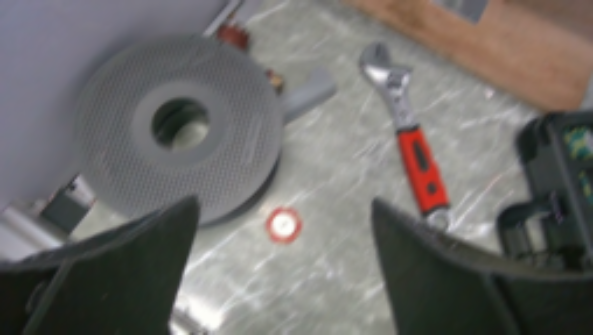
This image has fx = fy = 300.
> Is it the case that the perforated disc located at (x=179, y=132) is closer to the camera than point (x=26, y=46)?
no
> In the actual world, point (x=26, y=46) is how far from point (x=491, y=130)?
About 49.5 cm.
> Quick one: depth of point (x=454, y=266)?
About 7.1 cm.
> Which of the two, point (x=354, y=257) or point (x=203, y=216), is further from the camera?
It would be point (x=354, y=257).
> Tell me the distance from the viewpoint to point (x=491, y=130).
Approximately 39.0 cm.
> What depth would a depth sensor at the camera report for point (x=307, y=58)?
39.2 cm from the camera.
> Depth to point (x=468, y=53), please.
Looks like 40.3 cm.
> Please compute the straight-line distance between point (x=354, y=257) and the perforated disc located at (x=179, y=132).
Estimated: 25.0 cm.
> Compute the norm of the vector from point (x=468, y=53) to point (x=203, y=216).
~39.5 cm
